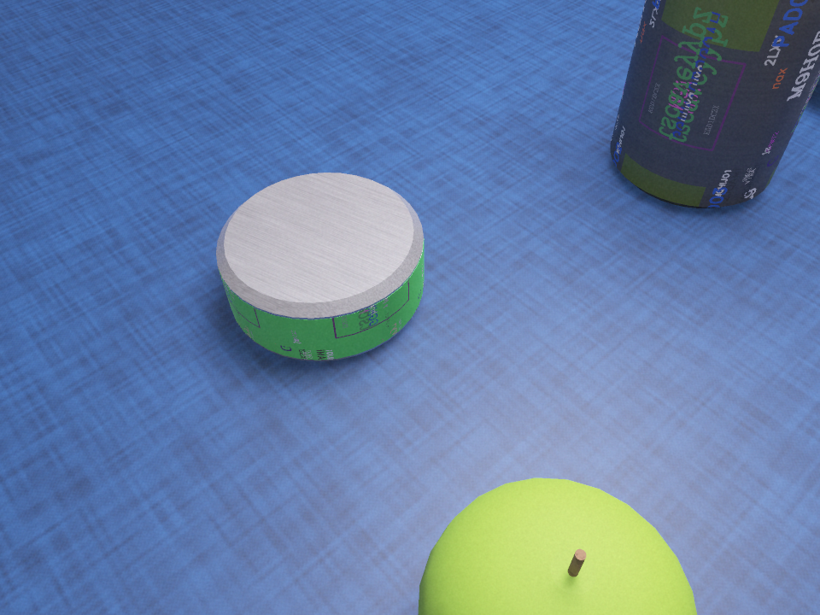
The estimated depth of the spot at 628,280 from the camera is 309 millimeters.
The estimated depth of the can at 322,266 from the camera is 269 millimeters.
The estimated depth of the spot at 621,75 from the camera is 419 millimeters.
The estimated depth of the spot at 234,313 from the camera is 285 millimeters.
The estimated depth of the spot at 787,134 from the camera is 310 millimeters.
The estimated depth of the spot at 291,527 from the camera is 236 millimeters.
